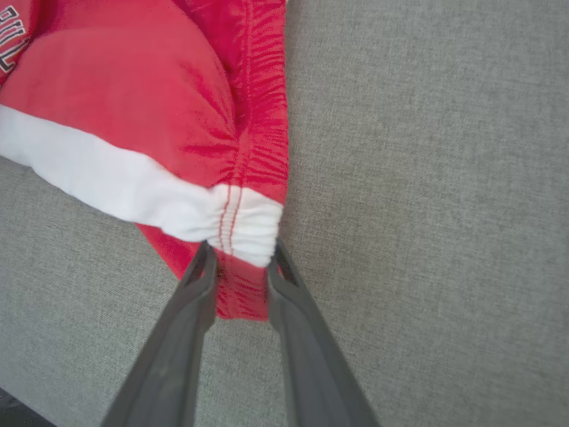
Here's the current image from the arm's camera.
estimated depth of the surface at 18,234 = 14.3 cm
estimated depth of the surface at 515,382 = 10.4 cm
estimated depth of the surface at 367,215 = 11.9 cm
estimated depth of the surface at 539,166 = 11.6 cm
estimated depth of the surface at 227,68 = 12.8 cm
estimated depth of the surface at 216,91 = 11.6 cm
